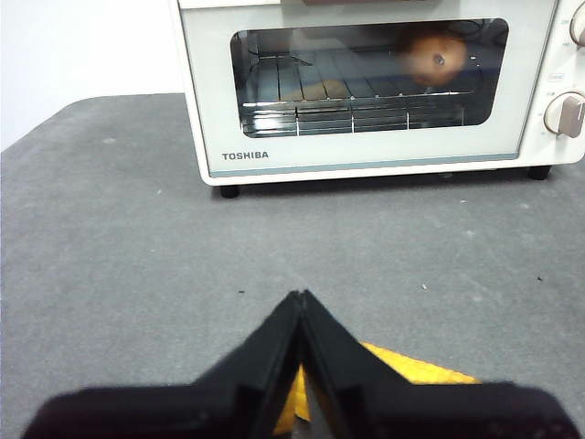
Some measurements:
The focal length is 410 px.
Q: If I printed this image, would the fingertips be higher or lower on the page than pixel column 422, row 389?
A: higher
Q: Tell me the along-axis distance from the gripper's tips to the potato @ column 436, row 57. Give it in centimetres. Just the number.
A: 26.1
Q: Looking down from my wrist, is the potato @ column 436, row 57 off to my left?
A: no
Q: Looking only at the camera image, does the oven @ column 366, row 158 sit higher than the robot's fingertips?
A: yes
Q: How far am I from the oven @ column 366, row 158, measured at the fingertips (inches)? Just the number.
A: 11.2
